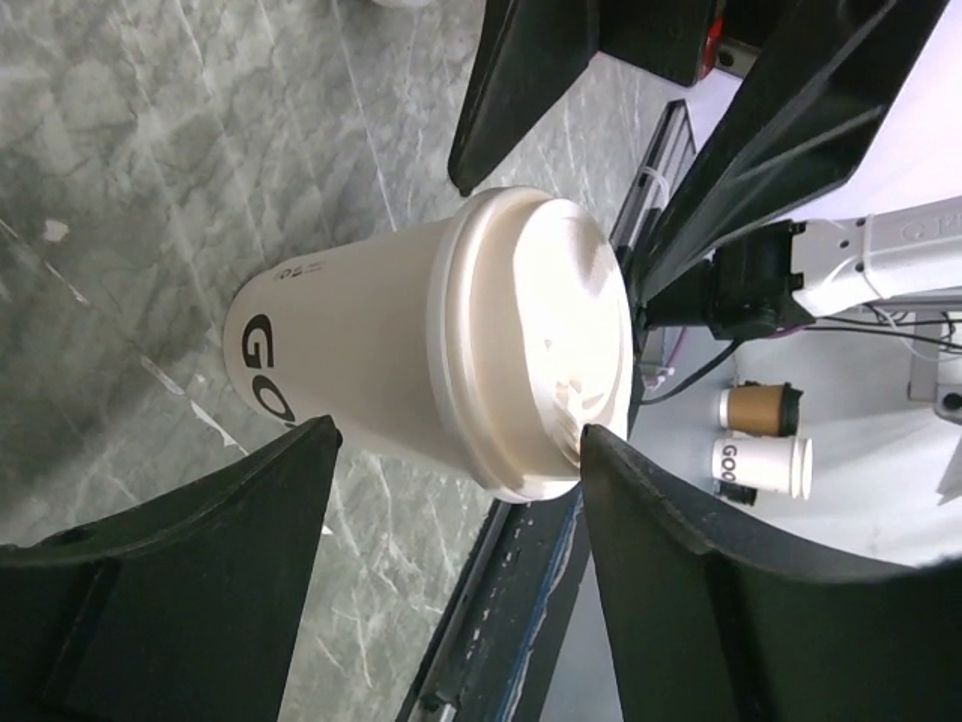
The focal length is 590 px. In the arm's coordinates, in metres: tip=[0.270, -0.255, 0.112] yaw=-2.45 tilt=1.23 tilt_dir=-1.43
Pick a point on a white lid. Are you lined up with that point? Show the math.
White lid: at (529, 352)
Spot straight below the gripper: (455, 434)
Error right in the picture ≈ 0.001 m
Error up in the picture ≈ 0.020 m
Picture right, in the arm's axes = (cos(yaw), sin(yaw)) = (cos(-2.45), sin(-2.45)) = (-0.770, -0.638)
Picture up, in the arm's axes = (-sin(yaw), cos(yaw)) = (0.638, -0.770)
Move = error right * picture right + error up * picture up = 0.001 * (-0.770, -0.638) + 0.020 * (0.638, -0.770) = (0.012, -0.016) m
New position = tip + move = (0.270, -0.255) + (0.012, -0.016) = (0.282, -0.271) m
Length of the move = sqrt(0.012^2 + (-0.016)^2) = 0.02000 m
Lined up (within 0.02 m)? 0.02000 >= 0.02, so no
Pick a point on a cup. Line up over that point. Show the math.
Cup: at (462, 342)
Spot straight below the gripper: (455, 434)
Error right in the picture ≈ -0.011 m
Error up in the picture ≈ 0.022 m
Picture right, in the arm's axes = (cos(yaw), sin(yaw)) = (cos(-2.45), sin(-2.45)) = (-0.770, -0.638)
Picture up, in the arm's axes = (-sin(yaw), cos(yaw)) = (0.638, -0.770)
Move = error right * picture right + error up * picture up = -0.011 * (-0.770, -0.638) + 0.022 * (0.638, -0.770) = (0.023, -0.010) m
New position = tip + move = (0.270, -0.255) + (0.023, -0.010) = (0.293, -0.265) m
Length of the move = sqrt(0.023^2 + (-0.010)^2) = 0.025 m
Lined up before moving (within 0.02 m)? 0.025 >= 0.02, so no
